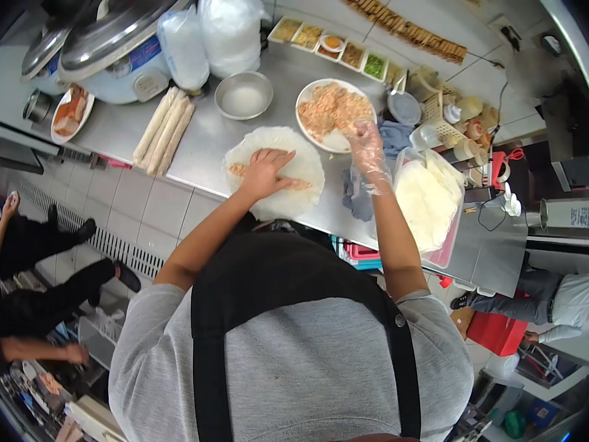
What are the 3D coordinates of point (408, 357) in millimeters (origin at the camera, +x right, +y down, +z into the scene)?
(115, 138, 176)

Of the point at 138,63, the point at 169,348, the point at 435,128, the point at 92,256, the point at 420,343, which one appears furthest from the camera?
the point at 92,256

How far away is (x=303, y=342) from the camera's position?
18.0 centimetres

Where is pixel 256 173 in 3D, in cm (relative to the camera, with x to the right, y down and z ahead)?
(-8.1, -10.2, 47.3)

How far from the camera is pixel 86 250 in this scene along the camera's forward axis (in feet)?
3.675

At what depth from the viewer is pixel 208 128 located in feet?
1.794

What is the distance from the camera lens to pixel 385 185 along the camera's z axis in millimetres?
428

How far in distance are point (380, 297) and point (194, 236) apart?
314 millimetres

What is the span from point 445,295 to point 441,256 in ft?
4.255

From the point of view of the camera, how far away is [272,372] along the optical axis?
5.85 inches

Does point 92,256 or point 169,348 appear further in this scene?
point 92,256

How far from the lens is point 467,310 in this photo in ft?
5.292

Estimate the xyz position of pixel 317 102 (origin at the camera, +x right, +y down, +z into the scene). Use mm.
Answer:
(57, -300, 516)

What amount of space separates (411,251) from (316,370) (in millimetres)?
318

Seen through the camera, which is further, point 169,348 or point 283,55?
point 283,55

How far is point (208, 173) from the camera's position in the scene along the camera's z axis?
54.4 cm

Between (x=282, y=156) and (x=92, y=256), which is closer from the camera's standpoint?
(x=282, y=156)

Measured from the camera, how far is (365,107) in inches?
20.98

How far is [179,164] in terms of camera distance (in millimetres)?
540

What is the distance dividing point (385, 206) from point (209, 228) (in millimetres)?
336

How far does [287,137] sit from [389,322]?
50.5 centimetres

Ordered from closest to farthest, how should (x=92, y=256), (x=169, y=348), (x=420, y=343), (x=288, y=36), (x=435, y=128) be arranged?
(x=169, y=348), (x=420, y=343), (x=288, y=36), (x=435, y=128), (x=92, y=256)

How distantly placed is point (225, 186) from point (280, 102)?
0.298 metres
